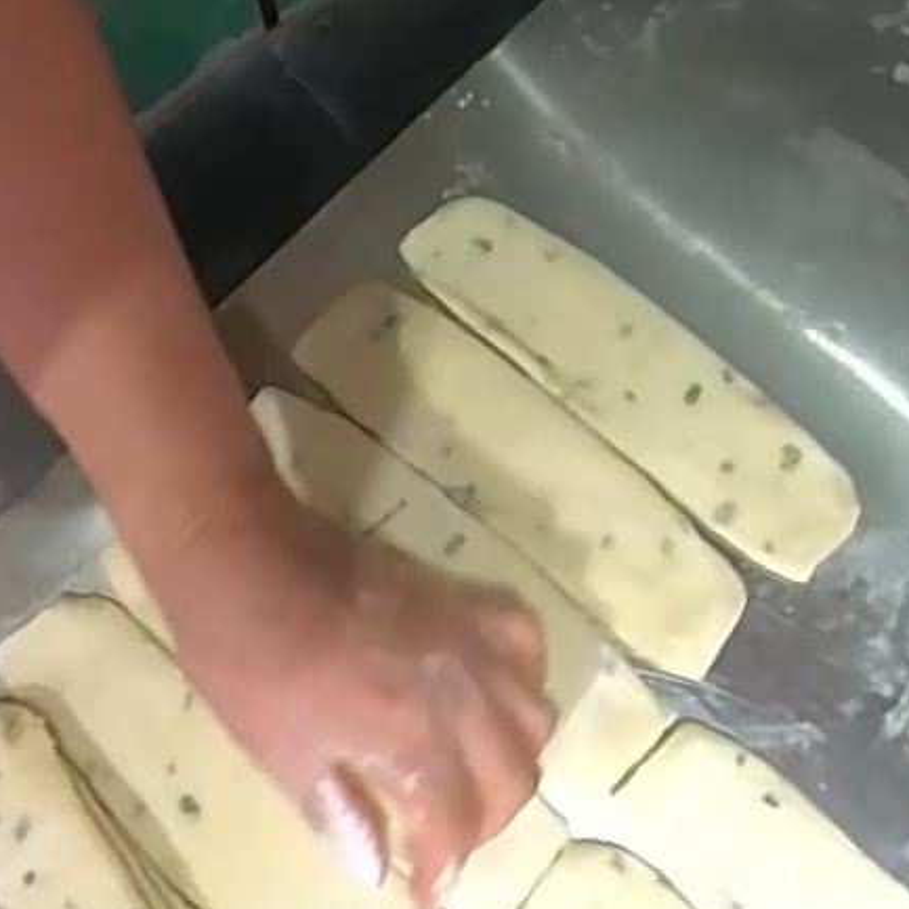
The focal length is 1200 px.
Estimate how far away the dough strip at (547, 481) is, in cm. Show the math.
Edge pixels: (330, 306), (728, 639)
Physical size: about 20.2 cm
Size in the image = sqrt((728 - 330)^2 + (639 - 306)^2) = 519 px
Depth = focal length * physical size / size in the image = 1200 * 20.2 / 519 = 46.7 cm
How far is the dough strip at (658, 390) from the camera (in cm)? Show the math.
Edge pixels: (434, 209), (836, 550)
Physical size: about 21.2 cm
Size in the image = sqrt((836 - 434)^2 + (550 - 209)^2) = 527 px
Depth = focal length * physical size / size in the image = 1200 * 21.2 / 527 = 48.3 cm
